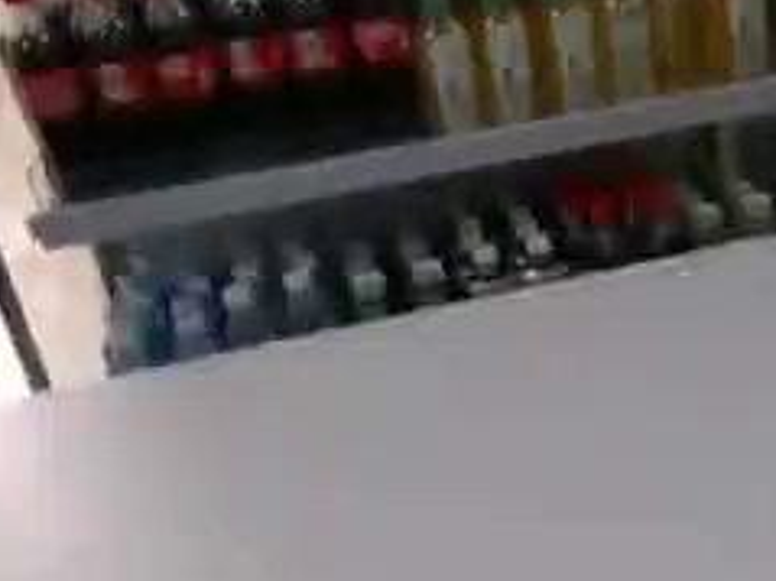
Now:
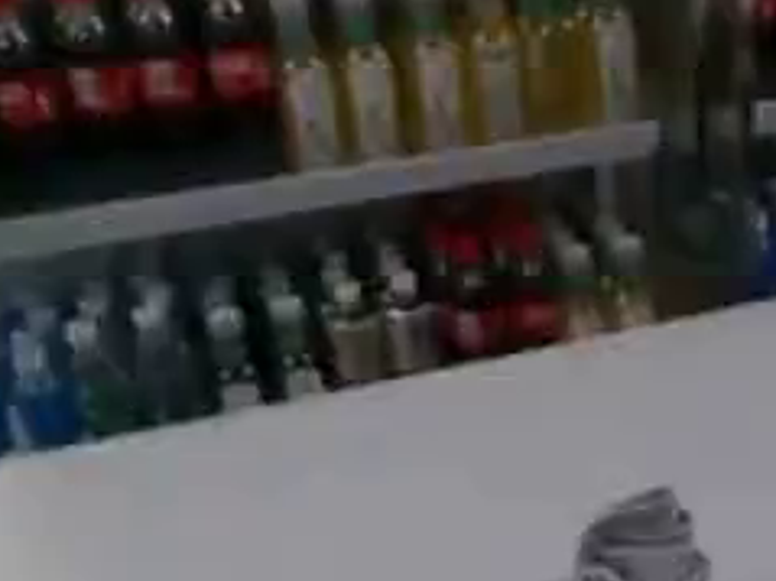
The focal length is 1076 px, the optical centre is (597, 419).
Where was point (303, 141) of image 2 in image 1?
[443, 105]
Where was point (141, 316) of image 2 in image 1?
[291, 280]
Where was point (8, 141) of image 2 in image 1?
[169, 112]
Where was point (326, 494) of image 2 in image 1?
[532, 367]
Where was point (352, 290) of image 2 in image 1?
[489, 253]
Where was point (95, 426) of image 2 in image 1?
hidden
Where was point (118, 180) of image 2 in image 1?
[271, 147]
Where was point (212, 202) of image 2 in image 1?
[359, 166]
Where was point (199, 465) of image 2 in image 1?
[407, 350]
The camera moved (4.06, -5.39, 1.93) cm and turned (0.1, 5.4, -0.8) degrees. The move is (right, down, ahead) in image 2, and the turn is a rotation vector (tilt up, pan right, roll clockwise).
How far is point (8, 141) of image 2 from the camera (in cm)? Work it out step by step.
Same point in image 1: (169, 112)
Lens distortion: small
With the camera's turn undone = (169, 112) rotated by (-0.1, -5.4, 0.8) degrees = (51, 94)
Disparity in y = 94 - 141 = -47 px
Pixels from centre = 94 - 419 = -325 px
Depth = (focal length · move down - pixels from centre · move ahead) / disparity = (1076 · (-5.39) - (-325) · 1.93) / (-47) = (-5799.64 - (-627.25)) / (-47) = -5172.39 / (-47) = 110.1 cm
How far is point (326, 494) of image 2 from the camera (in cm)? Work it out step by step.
Same point in image 1: (532, 367)
Lens distortion: small
With the camera's turn undone = (532, 367) rotated by (-0.1, -5.4, 0.8) degrees = (430, 367)
Disparity in y = 367 - 494 = -127 px
Pixels from centre = 367 - 419 = -52 px
Depth = (focal length · move down - pixels from centre · move ahead) / disparity = (1076 · (-5.39) - (-52) · 1.93) / (-127) = (-5799.64 - (-100.36)) / (-127) = -5699.28 / (-127) = 44.9 cm
